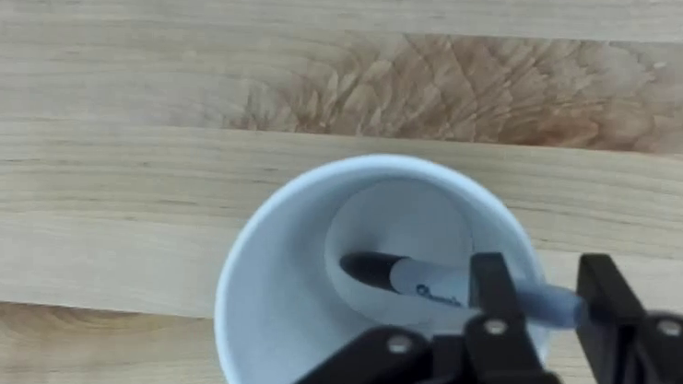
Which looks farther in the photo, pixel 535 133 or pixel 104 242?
pixel 104 242

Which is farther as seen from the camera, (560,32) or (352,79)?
(352,79)

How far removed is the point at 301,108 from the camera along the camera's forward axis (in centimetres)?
28.9

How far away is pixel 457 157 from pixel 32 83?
7.36 inches

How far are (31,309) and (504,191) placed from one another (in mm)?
223

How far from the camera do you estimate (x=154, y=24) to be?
299 mm

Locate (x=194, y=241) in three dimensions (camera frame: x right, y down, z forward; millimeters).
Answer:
(-64, 22, 307)

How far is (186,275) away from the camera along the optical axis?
31.0 centimetres

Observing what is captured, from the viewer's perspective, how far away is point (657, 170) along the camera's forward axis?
0.26 metres

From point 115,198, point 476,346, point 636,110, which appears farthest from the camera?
point 115,198

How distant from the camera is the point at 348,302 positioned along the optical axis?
28.0 centimetres

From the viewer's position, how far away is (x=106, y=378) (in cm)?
32.6

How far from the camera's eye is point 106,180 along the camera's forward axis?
0.31 meters

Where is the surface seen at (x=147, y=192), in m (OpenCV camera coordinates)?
(-0.084, 0.001, 0.309)

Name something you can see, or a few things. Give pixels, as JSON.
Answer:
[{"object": "pen", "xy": [429, 281]}, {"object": "cup", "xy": [271, 313]}]

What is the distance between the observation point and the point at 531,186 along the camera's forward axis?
27.1 centimetres

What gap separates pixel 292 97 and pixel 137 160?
0.07 meters

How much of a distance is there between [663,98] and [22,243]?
0.28 metres
